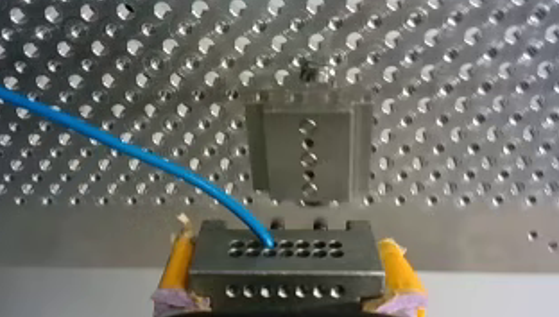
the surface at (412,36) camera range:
28.3 centimeters.
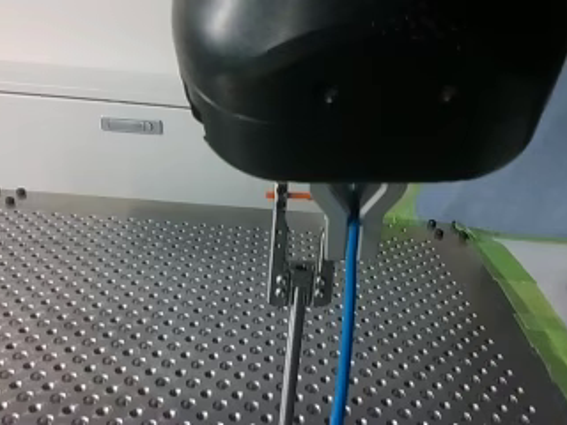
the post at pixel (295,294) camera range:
26.3 centimeters.
